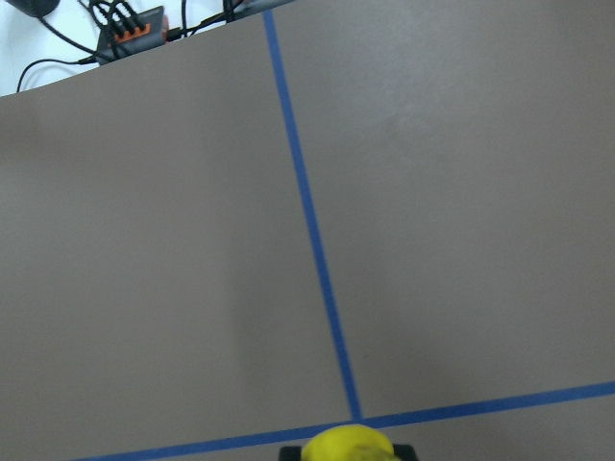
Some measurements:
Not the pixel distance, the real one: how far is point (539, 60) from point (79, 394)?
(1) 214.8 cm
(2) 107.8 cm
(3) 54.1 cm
3

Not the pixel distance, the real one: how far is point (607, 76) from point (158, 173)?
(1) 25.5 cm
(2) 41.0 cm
2

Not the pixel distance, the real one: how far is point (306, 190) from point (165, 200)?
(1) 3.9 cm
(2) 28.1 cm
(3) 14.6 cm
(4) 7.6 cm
3

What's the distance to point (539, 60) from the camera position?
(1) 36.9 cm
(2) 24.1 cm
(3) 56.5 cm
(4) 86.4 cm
1

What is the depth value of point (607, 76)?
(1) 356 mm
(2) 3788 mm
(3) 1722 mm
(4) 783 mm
1

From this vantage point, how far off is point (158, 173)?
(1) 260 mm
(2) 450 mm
2

